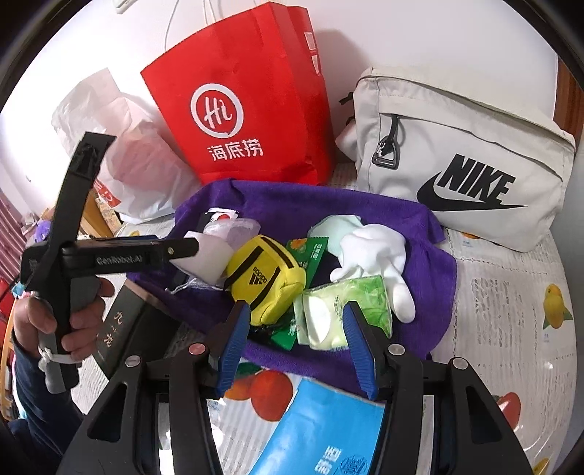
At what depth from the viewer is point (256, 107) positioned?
0.223 m

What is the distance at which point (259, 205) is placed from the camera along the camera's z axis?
327mm

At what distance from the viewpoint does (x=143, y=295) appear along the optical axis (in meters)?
0.203

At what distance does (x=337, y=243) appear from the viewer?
22.7 centimetres

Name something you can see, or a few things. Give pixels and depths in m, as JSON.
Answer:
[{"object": "green tissue pack", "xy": [370, 299], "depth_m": 0.164}, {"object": "yellow pouch", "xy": [266, 280], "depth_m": 0.216}]

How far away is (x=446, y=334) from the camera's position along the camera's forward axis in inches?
6.67

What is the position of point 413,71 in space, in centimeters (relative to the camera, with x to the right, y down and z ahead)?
(13.1, -19.8, 16.7)

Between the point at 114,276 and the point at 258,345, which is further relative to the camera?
the point at 114,276

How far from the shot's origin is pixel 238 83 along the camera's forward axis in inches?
7.83

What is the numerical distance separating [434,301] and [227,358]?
0.173 meters

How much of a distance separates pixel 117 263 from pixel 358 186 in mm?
281

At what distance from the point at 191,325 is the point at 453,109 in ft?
1.166

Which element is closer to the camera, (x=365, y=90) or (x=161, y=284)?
(x=365, y=90)

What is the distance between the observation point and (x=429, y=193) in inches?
8.37

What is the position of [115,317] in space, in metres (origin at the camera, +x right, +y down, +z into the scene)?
(-0.215, 0.081, 0.192)

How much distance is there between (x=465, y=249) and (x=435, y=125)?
149 mm

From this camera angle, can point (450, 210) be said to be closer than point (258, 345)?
No

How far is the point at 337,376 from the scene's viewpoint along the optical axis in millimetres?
146
